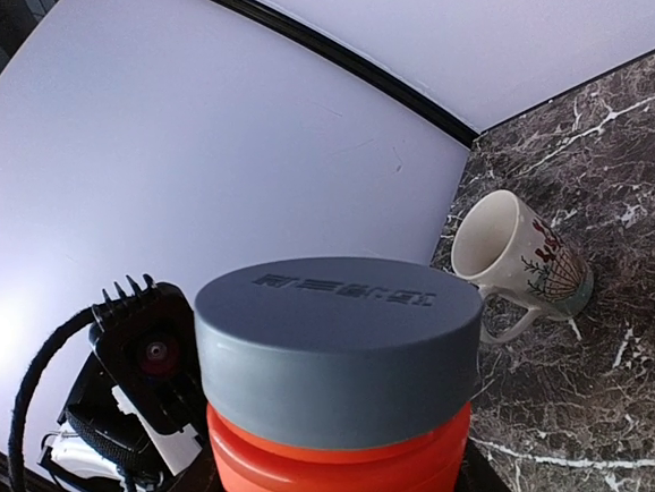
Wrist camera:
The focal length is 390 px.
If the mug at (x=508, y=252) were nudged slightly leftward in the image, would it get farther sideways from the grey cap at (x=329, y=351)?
no

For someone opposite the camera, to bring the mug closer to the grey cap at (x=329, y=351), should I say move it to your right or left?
right

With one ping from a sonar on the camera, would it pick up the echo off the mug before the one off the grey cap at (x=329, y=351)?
no

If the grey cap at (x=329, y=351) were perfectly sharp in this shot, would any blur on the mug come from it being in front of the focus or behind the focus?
behind the focus

